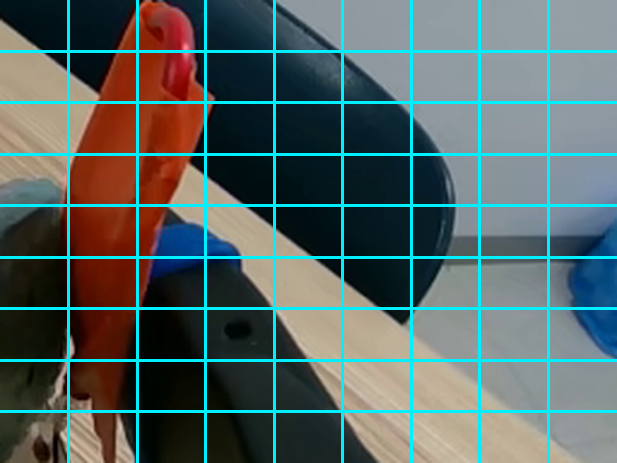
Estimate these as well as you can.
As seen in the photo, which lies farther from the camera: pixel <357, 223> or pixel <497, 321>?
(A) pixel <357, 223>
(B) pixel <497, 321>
B
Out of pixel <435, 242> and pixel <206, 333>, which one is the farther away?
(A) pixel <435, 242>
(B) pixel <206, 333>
A
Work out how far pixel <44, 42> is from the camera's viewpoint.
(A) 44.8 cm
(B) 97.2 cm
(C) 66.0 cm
C
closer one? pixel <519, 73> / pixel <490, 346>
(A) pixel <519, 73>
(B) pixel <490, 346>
A
